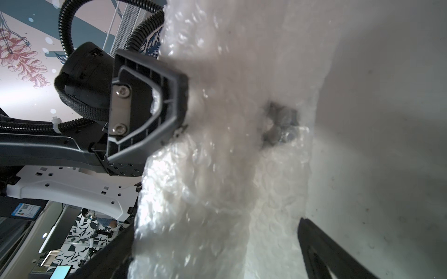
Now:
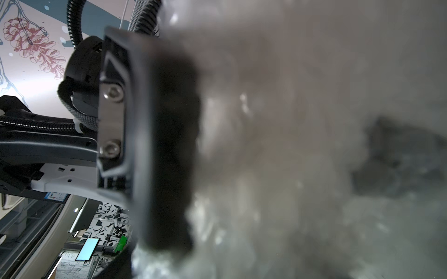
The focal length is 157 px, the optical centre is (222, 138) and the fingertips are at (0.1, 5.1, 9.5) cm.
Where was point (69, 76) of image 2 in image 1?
[65, 72]
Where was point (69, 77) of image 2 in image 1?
[65, 73]
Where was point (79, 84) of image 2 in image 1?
[73, 80]
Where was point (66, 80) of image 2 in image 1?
[62, 75]
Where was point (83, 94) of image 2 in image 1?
[75, 88]
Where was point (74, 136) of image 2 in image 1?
[52, 136]
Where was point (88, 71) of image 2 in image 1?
[83, 70]
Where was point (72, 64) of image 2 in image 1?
[69, 63]
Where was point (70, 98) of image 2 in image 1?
[64, 90]
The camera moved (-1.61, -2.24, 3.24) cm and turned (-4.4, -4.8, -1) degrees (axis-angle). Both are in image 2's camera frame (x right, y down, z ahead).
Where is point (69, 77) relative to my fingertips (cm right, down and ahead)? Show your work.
In image 1: (65, 73)
Lens distortion: small, but non-square pixels can throw off triangulation
Estimated depth ≈ 12.6 cm
Right of the camera ≈ -12.3 cm
Down from the camera ≈ -4.5 cm
From the fingertips = (right, down, depth) - fingertips = (-12.3, -4.5, 12.6) - (0.1, 5.1, 9.5) = (-12.4, -9.6, 3.1) cm
Between the fingers? no
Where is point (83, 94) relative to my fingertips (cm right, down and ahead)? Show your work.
In image 1: (75, 88)
Lens distortion: small, but non-square pixels can throw off triangulation
Estimated depth ≈ 12.9 cm
Right of the camera ≈ -11.4 cm
Down from the camera ≈ -3.4 cm
From the fingertips = (right, down, depth) - fingertips = (-11.4, -3.4, 12.9) - (0.1, 5.1, 9.5) = (-11.5, -8.5, 3.4) cm
Between the fingers? no
